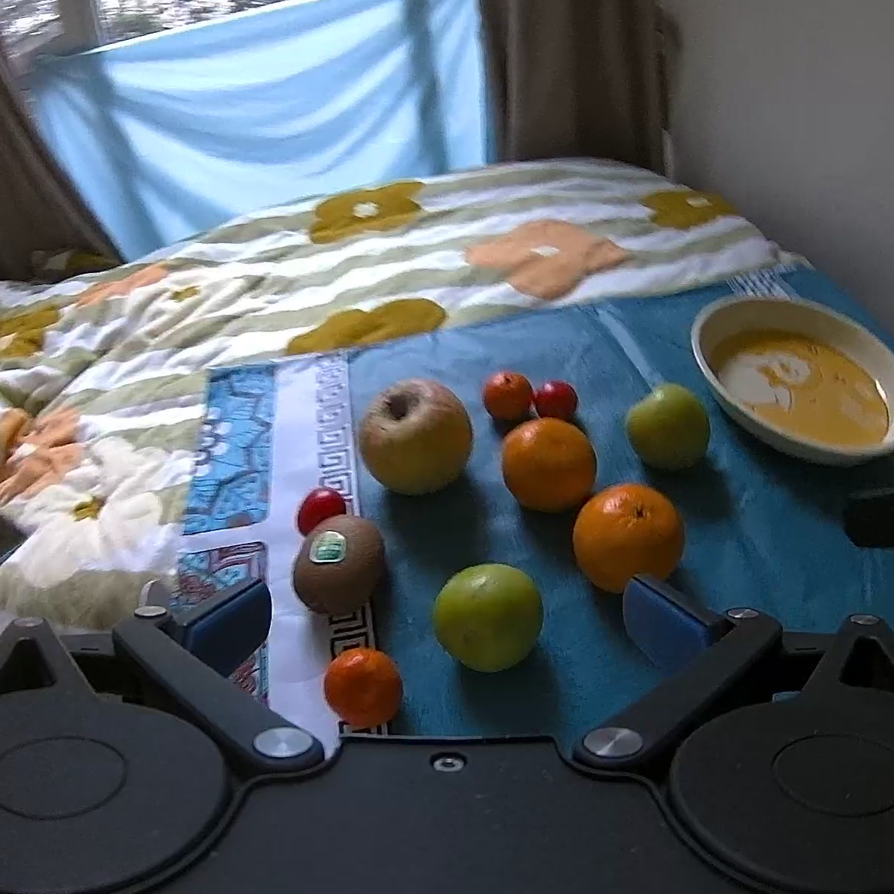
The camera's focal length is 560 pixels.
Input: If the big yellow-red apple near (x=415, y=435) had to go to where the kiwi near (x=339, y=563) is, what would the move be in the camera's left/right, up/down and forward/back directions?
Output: 3.8 cm left; 6.8 cm down; 3.6 cm back
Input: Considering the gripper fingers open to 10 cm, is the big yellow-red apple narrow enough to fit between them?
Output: yep
